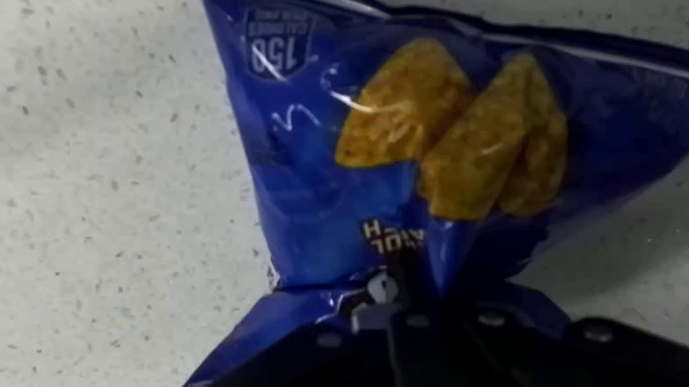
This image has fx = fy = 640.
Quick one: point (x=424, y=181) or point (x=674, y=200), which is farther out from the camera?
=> point (x=674, y=200)
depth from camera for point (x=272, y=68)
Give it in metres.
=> 0.147
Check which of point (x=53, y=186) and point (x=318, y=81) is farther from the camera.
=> point (x=53, y=186)
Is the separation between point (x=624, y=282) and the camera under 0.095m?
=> no
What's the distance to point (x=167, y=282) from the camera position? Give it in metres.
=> 0.219
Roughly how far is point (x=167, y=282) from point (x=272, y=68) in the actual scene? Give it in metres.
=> 0.104
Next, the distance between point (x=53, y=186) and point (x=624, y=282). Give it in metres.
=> 0.197
